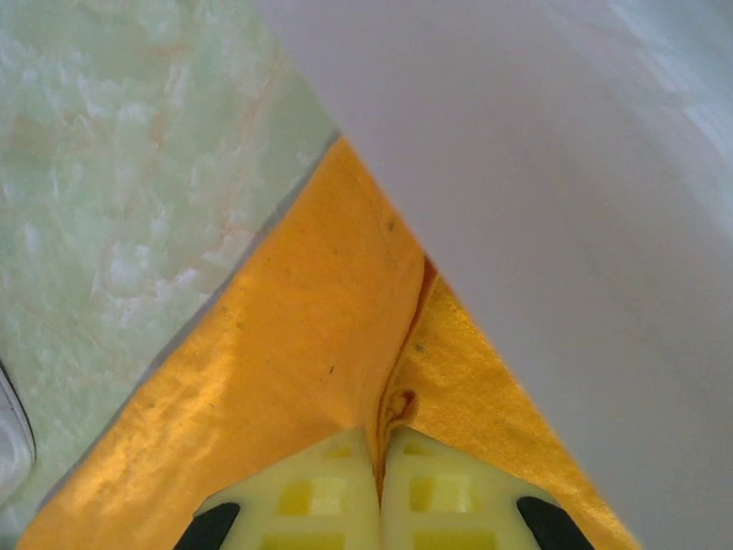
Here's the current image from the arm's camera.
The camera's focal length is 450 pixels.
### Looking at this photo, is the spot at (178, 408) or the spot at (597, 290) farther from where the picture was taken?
The spot at (178, 408).

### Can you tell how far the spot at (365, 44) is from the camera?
Approx. 5.7 inches.

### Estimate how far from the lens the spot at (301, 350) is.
Approx. 7.0 inches.

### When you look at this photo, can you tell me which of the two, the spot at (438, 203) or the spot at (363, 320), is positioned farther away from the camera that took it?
The spot at (363, 320).

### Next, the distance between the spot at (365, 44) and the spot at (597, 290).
Approx. 4.1 inches.

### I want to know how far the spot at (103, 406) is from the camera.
Approx. 10.8 inches.

